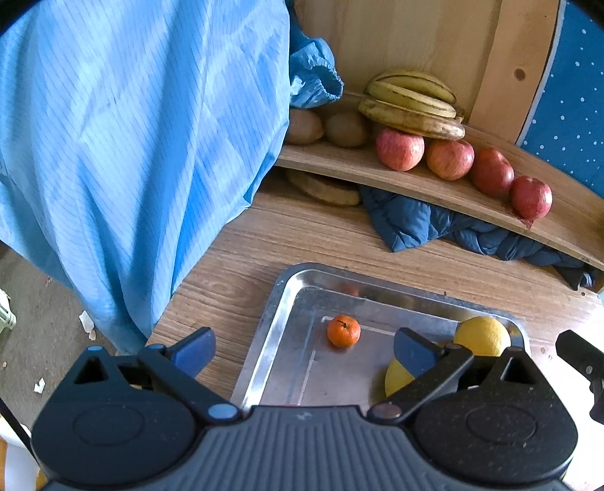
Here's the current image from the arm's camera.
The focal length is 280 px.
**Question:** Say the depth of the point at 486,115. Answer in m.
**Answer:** 0.303

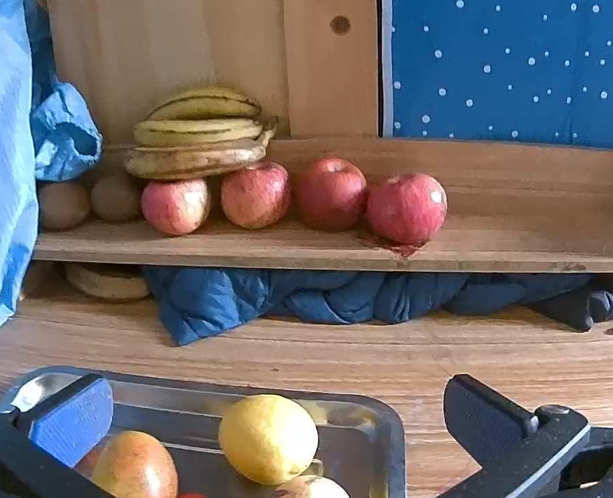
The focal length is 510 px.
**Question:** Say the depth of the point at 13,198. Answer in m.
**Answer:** 0.434

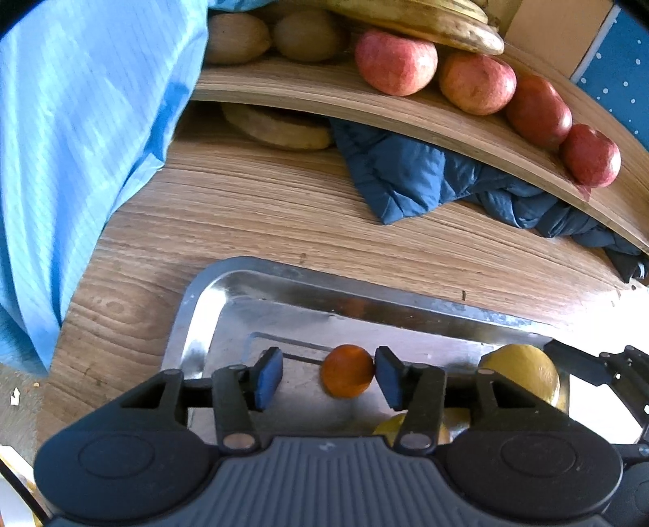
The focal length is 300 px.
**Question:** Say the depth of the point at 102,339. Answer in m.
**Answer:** 0.160

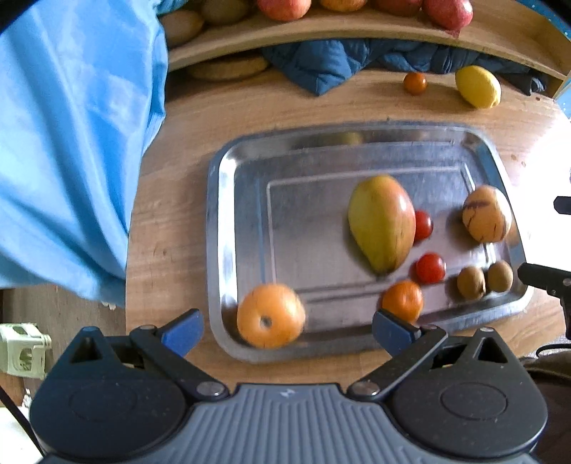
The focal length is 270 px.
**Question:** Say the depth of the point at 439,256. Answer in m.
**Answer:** 0.191

